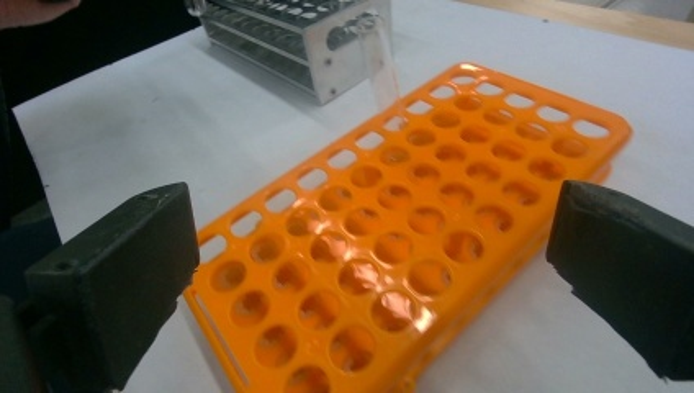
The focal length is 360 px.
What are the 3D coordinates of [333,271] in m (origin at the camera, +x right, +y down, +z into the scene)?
(-0.006, 0.034, 0.164)

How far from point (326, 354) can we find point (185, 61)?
1.427ft

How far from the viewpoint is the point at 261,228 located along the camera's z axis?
187mm

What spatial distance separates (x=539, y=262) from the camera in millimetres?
203

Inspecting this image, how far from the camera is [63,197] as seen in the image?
0.310 metres

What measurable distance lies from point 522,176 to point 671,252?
13.1cm

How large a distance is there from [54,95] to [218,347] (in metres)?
0.465

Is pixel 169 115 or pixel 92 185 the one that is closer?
pixel 92 185

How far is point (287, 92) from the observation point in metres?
0.368

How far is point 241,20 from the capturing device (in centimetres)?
37.1

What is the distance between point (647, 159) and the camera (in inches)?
9.46

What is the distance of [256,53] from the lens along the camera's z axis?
0.389 meters

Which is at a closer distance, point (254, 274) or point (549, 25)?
point (254, 274)

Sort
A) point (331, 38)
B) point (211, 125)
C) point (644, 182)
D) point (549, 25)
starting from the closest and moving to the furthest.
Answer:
point (644, 182) → point (331, 38) → point (211, 125) → point (549, 25)

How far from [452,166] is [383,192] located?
0.135ft

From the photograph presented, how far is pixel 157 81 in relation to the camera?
1.402ft

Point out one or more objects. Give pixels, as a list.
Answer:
- held tube (377, 66)

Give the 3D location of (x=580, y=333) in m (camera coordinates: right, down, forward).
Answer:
(0.116, 0.068, 0.176)
